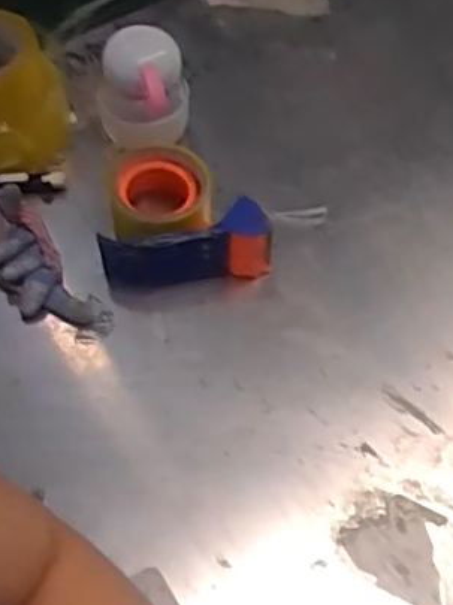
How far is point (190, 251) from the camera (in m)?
0.675
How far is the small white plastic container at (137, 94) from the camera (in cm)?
69.5
